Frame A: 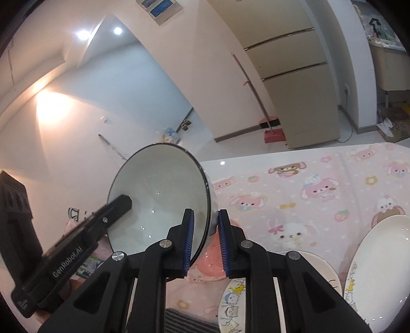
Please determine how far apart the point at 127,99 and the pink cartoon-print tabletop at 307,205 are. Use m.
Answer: approx 2.94 m
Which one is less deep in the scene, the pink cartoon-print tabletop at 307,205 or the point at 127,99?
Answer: Looks like the pink cartoon-print tabletop at 307,205.
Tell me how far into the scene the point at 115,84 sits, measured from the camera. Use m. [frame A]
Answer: It's roughly 2.13 m from the lens.
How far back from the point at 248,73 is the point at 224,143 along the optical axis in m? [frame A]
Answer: Something like 0.91 m.
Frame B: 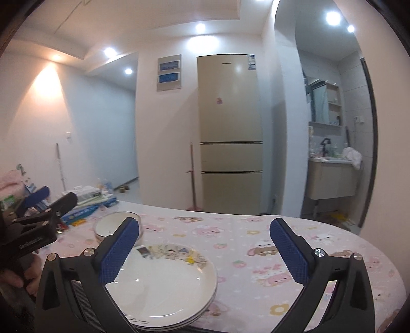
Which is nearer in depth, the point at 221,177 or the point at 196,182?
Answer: The nearer one is the point at 221,177.
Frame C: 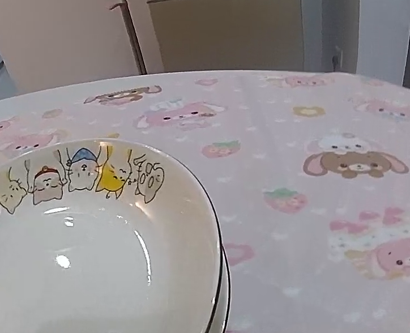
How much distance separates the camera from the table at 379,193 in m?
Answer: Estimated at 0.25 m.
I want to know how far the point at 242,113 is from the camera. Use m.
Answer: Maybe 0.36 m.
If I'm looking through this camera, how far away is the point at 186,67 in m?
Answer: Somewhere near 1.27 m.
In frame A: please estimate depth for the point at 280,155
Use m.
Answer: Its depth is about 0.39 m.
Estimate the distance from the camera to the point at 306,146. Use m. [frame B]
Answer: Approximately 1.24 m.
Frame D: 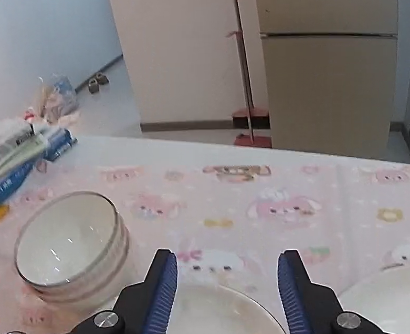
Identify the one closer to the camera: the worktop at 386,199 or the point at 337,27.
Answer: The worktop at 386,199 is closest.
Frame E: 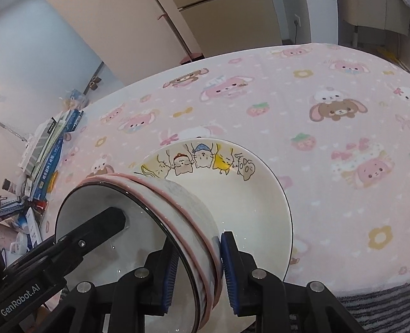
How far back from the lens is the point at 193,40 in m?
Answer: It's about 1.22 m away.
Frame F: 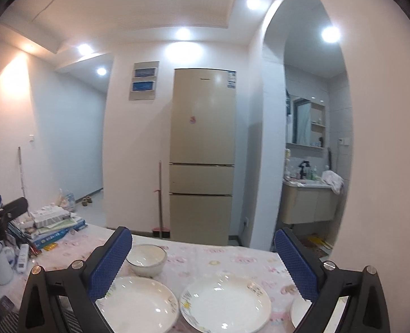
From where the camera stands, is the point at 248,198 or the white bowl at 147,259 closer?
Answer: That would be the white bowl at 147,259.
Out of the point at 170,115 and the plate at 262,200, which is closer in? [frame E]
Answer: It's the plate at 262,200.
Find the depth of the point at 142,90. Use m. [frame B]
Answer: The point at 142,90 sits about 1.75 m away.
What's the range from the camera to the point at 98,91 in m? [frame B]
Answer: Roughly 2.25 m.
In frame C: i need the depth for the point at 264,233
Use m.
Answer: Roughly 0.23 m.
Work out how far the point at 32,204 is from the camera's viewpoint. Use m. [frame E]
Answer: Somewhere near 0.36 m.
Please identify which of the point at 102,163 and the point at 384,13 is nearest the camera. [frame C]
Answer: The point at 102,163, by the look of it.
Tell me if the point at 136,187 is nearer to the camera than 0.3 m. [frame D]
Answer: nope
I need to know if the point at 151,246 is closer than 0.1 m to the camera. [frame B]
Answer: nope
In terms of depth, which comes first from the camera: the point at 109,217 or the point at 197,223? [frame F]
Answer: The point at 197,223 is nearer.
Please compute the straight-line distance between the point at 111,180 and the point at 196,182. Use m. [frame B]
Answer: Estimated: 2.23 m.
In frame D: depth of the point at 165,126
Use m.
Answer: I'd say 2.11 m.
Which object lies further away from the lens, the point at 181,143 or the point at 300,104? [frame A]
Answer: The point at 181,143 is the more distant one.
